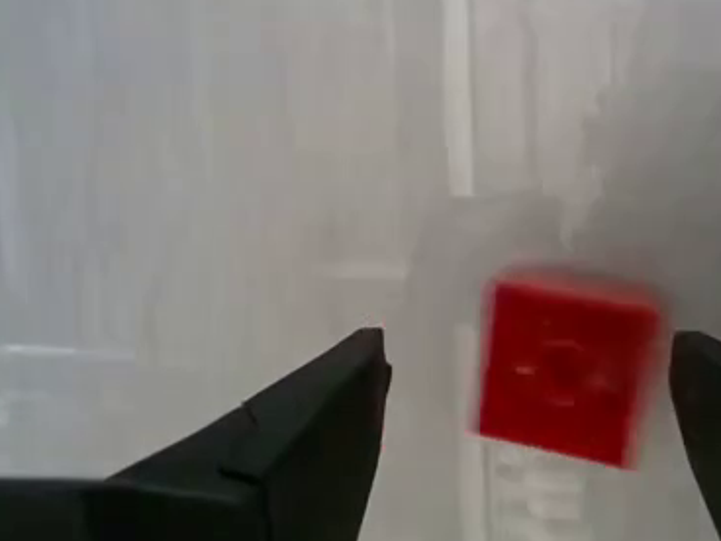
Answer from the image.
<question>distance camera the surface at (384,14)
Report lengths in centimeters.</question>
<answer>14.0 cm</answer>
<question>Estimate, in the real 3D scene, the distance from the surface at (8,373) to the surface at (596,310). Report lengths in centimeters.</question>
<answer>17.9 cm</answer>
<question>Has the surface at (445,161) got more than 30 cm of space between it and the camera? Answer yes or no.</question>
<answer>No</answer>
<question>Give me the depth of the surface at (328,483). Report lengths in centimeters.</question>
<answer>7.9 cm</answer>
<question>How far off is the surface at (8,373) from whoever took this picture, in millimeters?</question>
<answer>209 mm</answer>
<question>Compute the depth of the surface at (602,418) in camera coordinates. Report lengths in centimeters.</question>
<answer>11.1 cm</answer>
